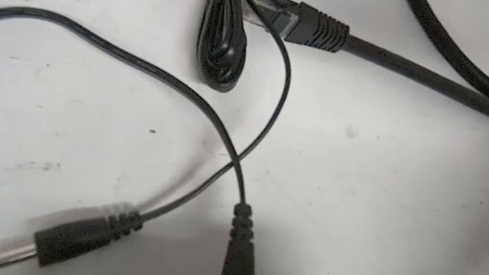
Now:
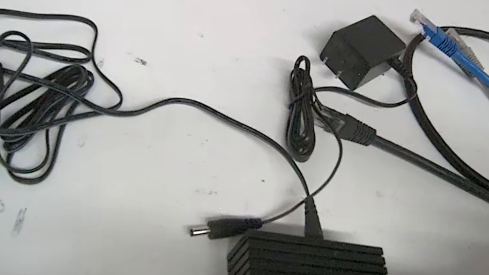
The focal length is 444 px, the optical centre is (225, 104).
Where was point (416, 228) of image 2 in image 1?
[410, 177]
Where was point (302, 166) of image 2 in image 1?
[221, 105]
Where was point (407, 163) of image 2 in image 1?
[395, 74]
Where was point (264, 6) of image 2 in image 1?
out of view
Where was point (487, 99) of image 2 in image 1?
out of view
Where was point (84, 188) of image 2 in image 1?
out of view
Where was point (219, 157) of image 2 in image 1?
[72, 94]
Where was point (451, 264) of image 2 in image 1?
[457, 234]
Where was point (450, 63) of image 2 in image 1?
out of view
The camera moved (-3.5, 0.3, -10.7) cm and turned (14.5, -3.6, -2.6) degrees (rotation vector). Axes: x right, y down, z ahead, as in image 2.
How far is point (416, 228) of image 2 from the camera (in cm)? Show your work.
Match in image 1: (410, 177)
Lens distortion: small, but non-square pixels can throw off triangulation
Depth by eye ≈ 25.1 cm
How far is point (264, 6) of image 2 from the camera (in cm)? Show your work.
Match in image 1: out of view, so can't triangulate
Depth by eye ≈ 33.7 cm
